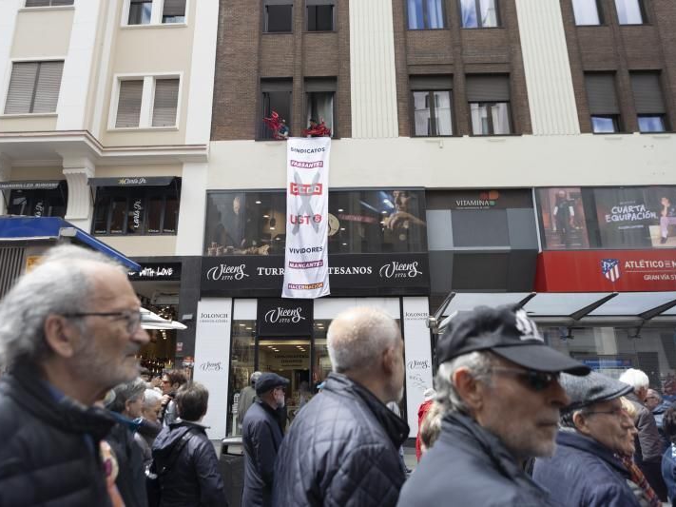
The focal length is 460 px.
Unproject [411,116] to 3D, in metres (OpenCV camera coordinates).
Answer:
(2.45, -4.58, 15.56)

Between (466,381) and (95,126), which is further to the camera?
(95,126)

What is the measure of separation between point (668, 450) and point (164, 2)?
1867 cm

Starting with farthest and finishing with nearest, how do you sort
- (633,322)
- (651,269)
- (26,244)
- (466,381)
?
(651,269), (633,322), (26,244), (466,381)

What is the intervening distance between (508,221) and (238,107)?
9593mm

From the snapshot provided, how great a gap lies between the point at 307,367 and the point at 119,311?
1234 centimetres

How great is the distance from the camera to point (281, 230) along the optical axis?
47.6ft

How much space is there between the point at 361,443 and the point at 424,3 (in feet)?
57.9

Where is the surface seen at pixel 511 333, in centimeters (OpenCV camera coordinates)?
(60, 28, 162)

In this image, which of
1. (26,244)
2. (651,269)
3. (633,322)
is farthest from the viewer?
(651,269)

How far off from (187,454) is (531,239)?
509 inches

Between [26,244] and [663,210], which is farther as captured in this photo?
[663,210]

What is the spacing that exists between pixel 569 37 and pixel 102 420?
1847 cm

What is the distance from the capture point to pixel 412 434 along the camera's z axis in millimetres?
12467

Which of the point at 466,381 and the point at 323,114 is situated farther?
the point at 323,114

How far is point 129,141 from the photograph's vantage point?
15.1m

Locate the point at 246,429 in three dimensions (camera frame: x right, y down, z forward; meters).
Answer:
(-0.92, 1.78, 4.71)

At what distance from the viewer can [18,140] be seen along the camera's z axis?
13.9 meters

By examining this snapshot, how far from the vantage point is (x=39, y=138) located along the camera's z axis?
546 inches

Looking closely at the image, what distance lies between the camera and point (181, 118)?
15403 millimetres

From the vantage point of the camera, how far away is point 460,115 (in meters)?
15.4

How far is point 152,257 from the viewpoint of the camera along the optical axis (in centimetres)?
1419

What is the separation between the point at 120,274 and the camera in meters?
1.67
